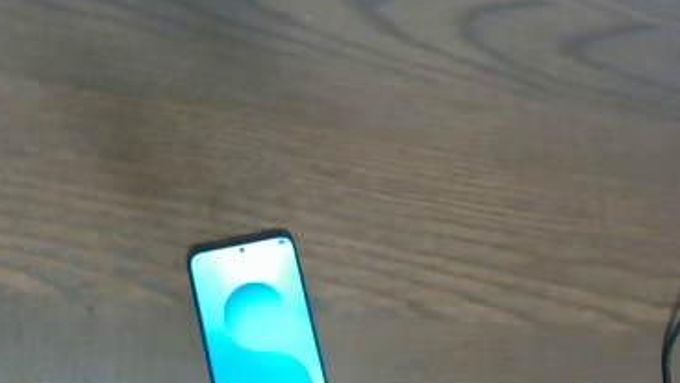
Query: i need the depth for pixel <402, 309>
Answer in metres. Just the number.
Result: 0.440
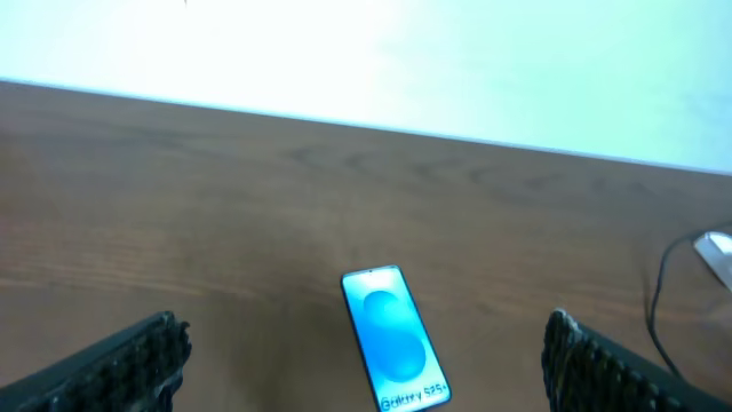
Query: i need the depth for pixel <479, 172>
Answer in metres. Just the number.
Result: 0.623
